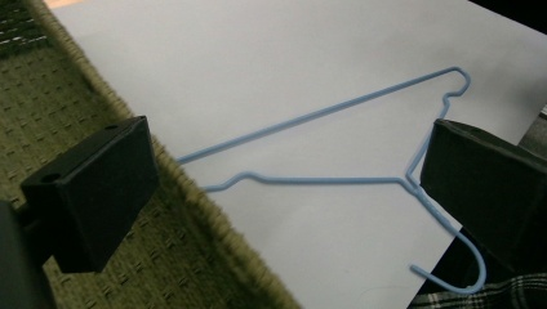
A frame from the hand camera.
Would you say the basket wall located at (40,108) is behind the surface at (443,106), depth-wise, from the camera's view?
No

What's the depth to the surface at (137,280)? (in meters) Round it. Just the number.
0.19

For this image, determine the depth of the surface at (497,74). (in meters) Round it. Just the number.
0.38

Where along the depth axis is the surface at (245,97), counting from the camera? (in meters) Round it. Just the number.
0.30

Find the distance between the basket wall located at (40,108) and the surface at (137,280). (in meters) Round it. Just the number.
0.19

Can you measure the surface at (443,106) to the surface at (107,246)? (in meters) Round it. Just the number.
0.37

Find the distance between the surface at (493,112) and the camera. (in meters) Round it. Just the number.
0.34

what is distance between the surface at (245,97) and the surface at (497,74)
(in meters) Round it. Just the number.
0.35

